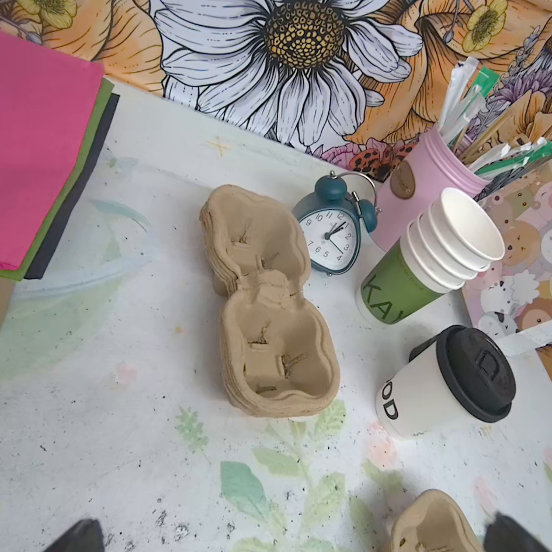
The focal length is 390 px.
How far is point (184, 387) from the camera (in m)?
0.326
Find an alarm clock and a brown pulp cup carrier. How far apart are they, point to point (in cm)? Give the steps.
Alarm clock: at (328, 213), depth ≈ 44.0 cm
Brown pulp cup carrier: at (281, 374), depth ≈ 36.0 cm
Gap in the image plane ≈ 16.5 cm
Depth gap = 44.0 − 36.0 = 8.0 cm
Straight-line distance = √(gap in the image plane² + depth gap²) = √(16.5² + 8.0²) = 18.3 cm
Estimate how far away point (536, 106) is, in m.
0.678
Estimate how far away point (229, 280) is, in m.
0.342
